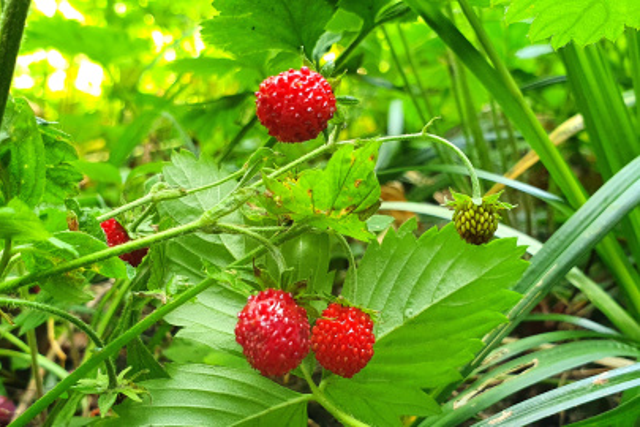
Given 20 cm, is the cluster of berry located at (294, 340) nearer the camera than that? Yes.
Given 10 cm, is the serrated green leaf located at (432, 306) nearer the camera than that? No.
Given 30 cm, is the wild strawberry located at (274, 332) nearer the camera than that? Yes.
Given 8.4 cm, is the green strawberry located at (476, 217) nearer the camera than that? No.
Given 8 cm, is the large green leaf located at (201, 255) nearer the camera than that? No.
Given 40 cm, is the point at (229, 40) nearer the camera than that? Yes.
